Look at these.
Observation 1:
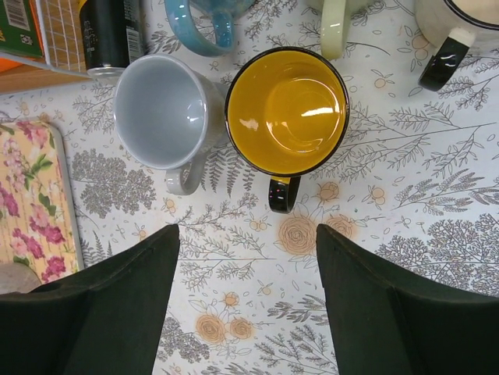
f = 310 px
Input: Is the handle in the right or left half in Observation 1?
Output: right
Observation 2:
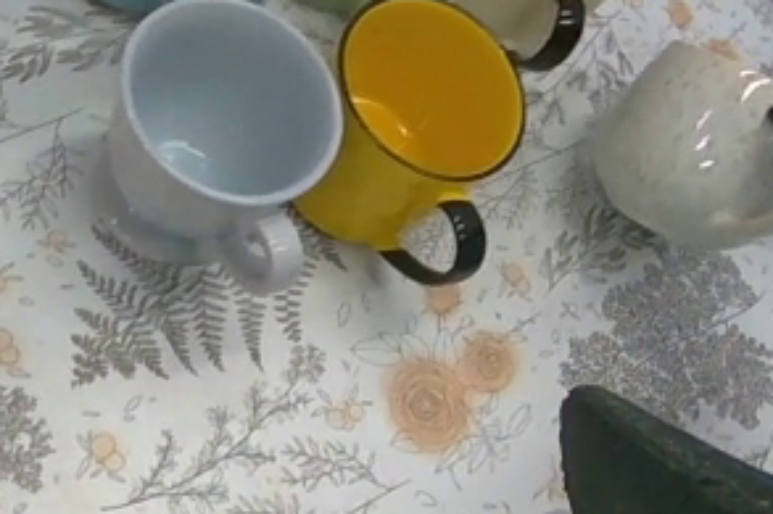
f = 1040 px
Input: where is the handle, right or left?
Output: left
